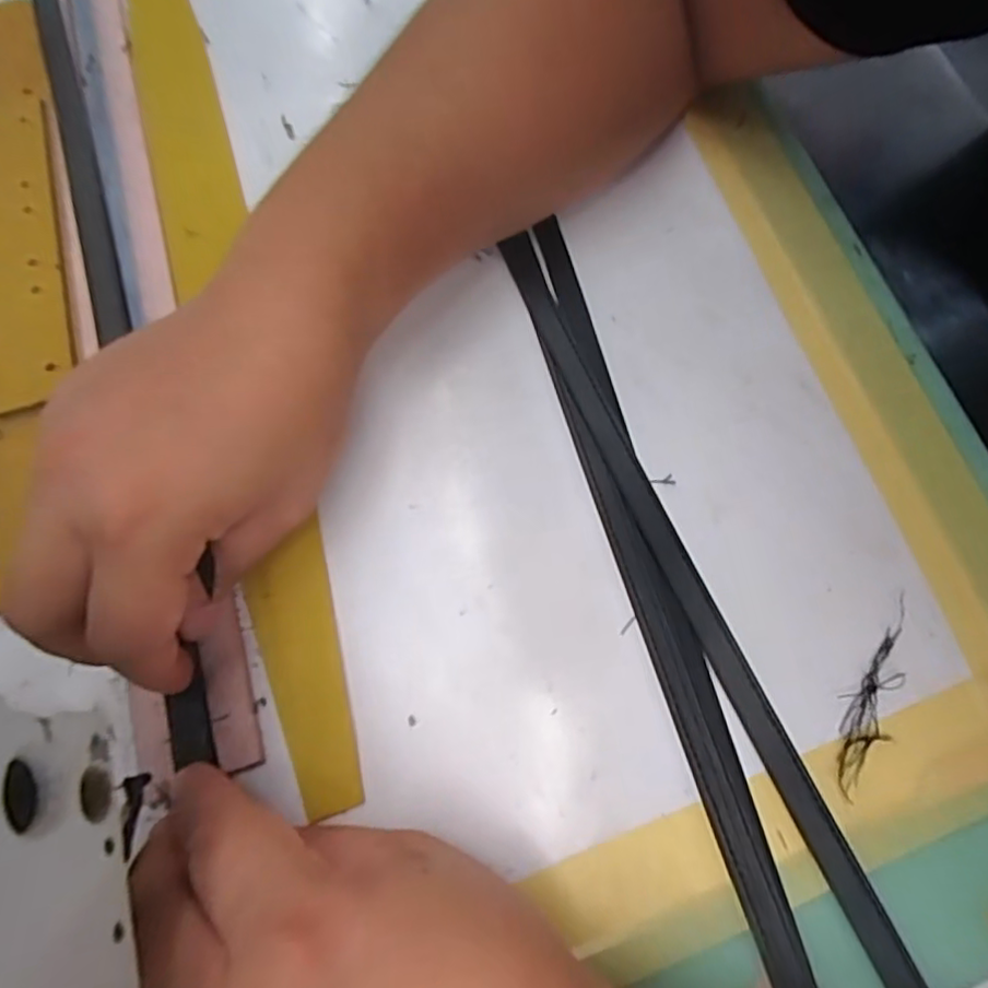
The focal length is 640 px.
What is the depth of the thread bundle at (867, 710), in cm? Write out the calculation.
Endpoints: (906, 614), (837, 787)
Physical span ≈ 7.0 cm
Apparent span = sqrt((906 - 837)^2 + (787 - 614)^2) = 186 px
Depth = focal length * physical span / apparent span = 640 * 7.0 / 186 = 24.1 cm
